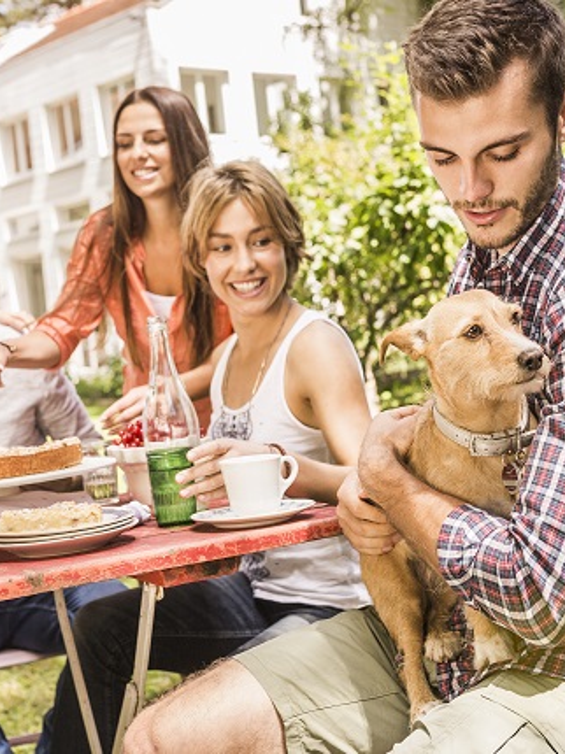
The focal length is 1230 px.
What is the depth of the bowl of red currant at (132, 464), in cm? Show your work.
Edge pixels: (137, 418), (150, 511)
Actual size ≈ 19.5 cm
Size in the image = √((150 - 137)² + (511 - 418)²) = 94 px
Distance from the camera = focal length · actual size / size in the image = 1230 · 19.5 / 94 = 255.2 cm
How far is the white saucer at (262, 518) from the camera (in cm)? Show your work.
Edge pixels: (193, 522), (316, 506)
Actual size ≈ 21.5 cm
Size in the image = √((316 - 193)² + (522 - 506)²) = 124 px
Distance from the camera = focal length · actual size / size in the image = 1230 · 21.5 / 124 = 213.3 cm
